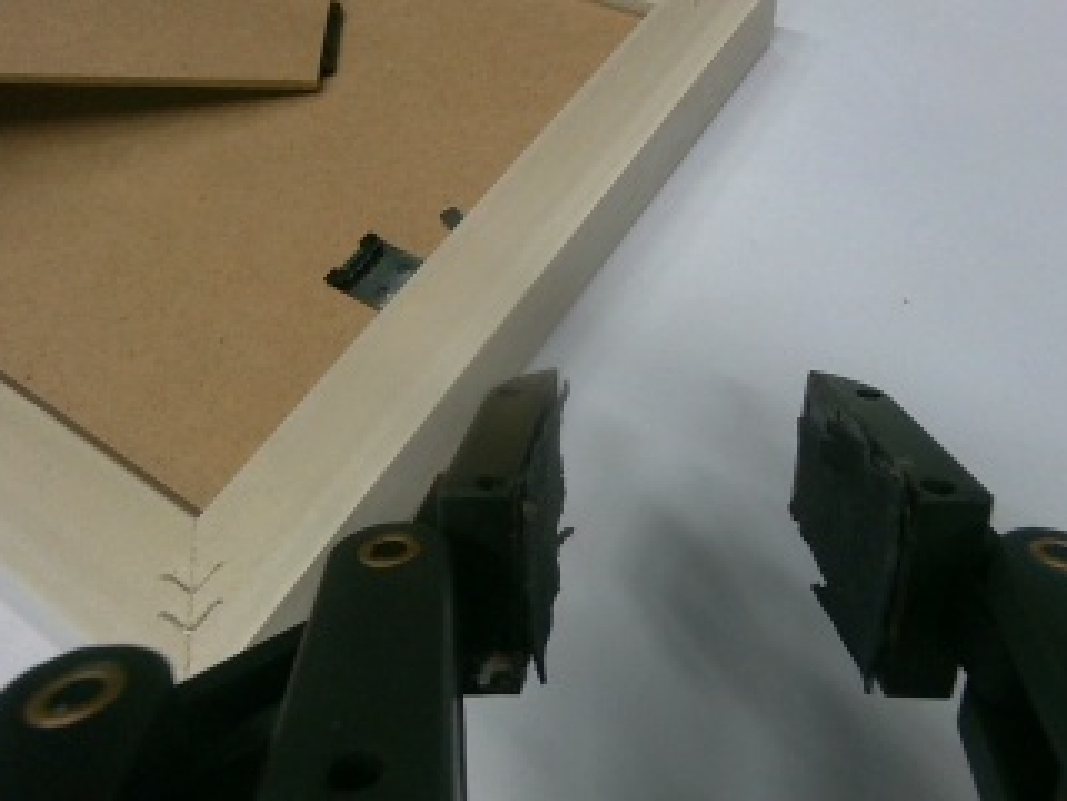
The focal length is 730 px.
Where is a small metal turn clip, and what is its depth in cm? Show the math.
Location: (371, 268)
Edge pixels: (350, 294), (397, 247)
Size in the image = sqrt((397 - 350)^2 + (294 - 247)^2) = 66 px
Real size ≈ 1.4 cm
Distance = focal length * real size / size in the image = 730 * 1.4 / 66 = 15.5 cm
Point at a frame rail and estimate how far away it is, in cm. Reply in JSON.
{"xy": [571, 218], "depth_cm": 14.6}
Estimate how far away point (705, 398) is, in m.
0.146
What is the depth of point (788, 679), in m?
0.119
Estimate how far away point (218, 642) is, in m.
0.092
